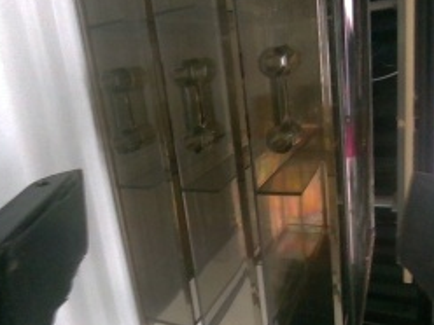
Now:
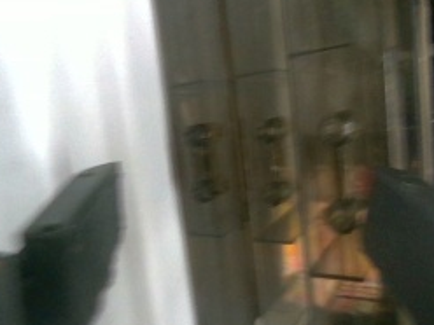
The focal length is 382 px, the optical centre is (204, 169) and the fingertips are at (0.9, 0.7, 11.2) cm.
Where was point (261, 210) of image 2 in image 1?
[187, 158]
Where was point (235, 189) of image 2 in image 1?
[161, 138]
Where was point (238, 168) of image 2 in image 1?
[164, 116]
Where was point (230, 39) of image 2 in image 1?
out of view
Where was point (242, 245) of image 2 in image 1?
[171, 196]
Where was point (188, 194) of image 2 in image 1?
[113, 145]
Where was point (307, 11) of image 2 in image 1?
out of view
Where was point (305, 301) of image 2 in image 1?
[244, 250]
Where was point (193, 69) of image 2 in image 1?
[108, 7]
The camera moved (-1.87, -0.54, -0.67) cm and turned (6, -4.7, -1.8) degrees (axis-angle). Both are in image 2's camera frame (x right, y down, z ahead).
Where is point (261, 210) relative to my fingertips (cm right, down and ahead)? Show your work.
In image 1: (187, 158)
Lens distortion: small
Without the rotation = (187, 158) rotated by (-6, 4.7, 1.8) degrees = (218, 198)
Disparity in x = 218 − 261 = -43 px
Pixels from centre = 218 − 204 = 14 px
Depth = (focal length × move right − pixels from centre × move ahead) / disparity = (382 × (-1.87) − 14 × (-0.67)) / (-43) = (-714.34 − (-9.38)) / (-43) = -704.96 / (-43) = 16.4 cm
Right of the camera = (x − centre x) × depth / focal length = (261 − 204) × 16.4 / 382 = 2.4 cm
Down from the camera = (y − centre y) × depth / focal length = (210 − 169) × 16.4 / 382 = 1.8 cm
Offset = (right, down, depth) − fingertips = (2.4, 1.8, 16.4) − (0.9, 0.7, 11.2) = (1.5, 1.1, 5.2) cm
Would the fingertips close on that exact spot? no
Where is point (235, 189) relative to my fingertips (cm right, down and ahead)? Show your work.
In image 1: (161, 138)
Lens distortion: small
Without the rotation = (161, 138) rotated by (-6, 4.7, 1.8) degrees = (193, 177)
Disparity in x = 193 − 235 = -42 px
Pixels from centre = 193 − 204 = -11 px
Depth = (focal length × move right − pixels from centre × move ahead) / disparity = (382 × (-1.87) − (-11) × (-0.67)) / (-42) = (-714.34 − 7.37) / (-42) = -721.71 / (-42) = 17.2 cm
Right of the camera = (x − centre x) × depth / focal length = (235 − 204) × 17.2 / 382 = 1.4 cm
Down from the camera = (y − centre y) × depth / focal length = (189 − 169) × 17.2 / 382 = 0.9 cm
Offset = (right, down, depth) − fingertips = (1.4, 0.9, 17.2) − (0.9, 0.7, 11.2) = (0.5, 0.2, 6.0) cm
Would the fingertips close on that exact spot? no
